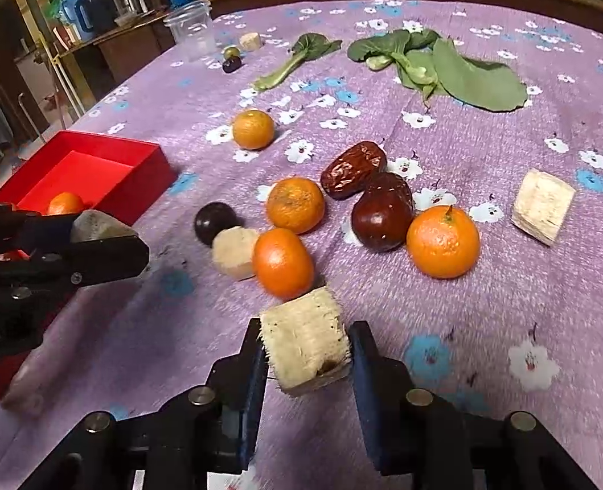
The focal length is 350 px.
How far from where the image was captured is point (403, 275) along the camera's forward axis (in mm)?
172

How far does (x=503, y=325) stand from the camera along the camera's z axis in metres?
0.144

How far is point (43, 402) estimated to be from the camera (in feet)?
0.514

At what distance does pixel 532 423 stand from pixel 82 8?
6.440ft

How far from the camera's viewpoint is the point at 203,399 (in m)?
0.077

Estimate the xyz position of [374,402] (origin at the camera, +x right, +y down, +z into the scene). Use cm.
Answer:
(1.8, 3.8, 7.8)

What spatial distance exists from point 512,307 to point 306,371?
0.113 m

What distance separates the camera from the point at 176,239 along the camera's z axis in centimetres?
22.0

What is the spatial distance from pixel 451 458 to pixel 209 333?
0.459 ft

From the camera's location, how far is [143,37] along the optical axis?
1.253m

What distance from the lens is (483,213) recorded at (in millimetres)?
186

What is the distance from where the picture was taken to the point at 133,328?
0.183 m

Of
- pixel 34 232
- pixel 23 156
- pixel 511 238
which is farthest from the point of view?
pixel 23 156

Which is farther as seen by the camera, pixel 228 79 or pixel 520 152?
pixel 228 79

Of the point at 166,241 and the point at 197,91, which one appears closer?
the point at 166,241

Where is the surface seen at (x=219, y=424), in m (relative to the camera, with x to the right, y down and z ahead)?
(-0.019, 0.043, 0.073)

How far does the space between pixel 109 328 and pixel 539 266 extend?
0.249 m

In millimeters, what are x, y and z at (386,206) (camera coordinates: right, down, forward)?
(43, -19, 170)

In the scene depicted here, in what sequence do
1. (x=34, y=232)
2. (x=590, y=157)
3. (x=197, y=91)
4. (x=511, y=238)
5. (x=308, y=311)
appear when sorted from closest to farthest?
(x=308, y=311), (x=34, y=232), (x=511, y=238), (x=590, y=157), (x=197, y=91)

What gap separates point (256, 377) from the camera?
0.092m

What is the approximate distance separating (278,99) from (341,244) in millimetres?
191

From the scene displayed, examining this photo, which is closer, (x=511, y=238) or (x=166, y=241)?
(x=511, y=238)

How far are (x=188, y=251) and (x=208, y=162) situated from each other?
0.303ft
